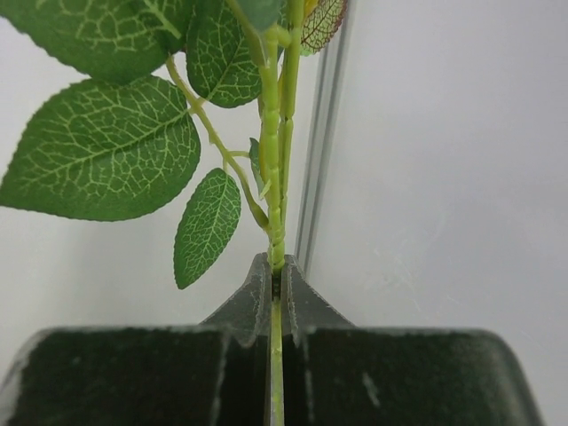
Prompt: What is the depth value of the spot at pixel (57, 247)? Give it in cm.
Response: 48.7

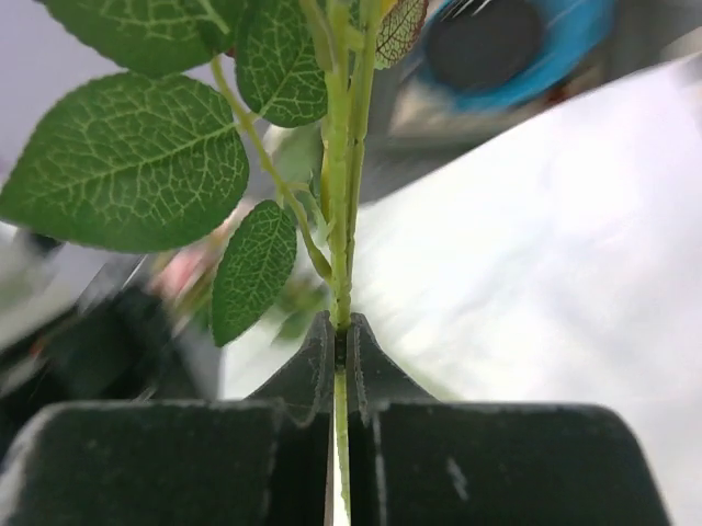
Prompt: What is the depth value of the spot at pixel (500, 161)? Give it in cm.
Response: 44.0

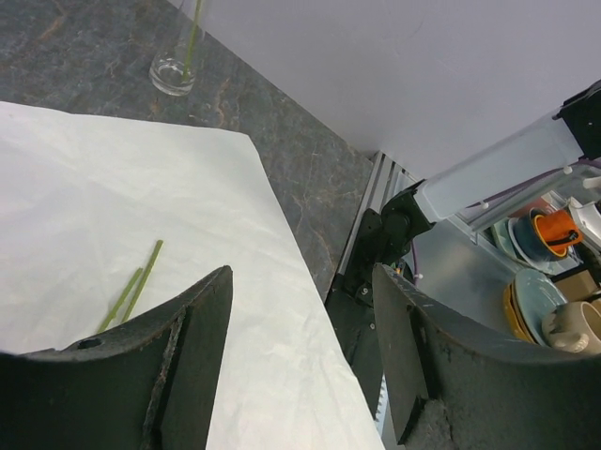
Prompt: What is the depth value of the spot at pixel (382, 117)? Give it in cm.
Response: 78.7

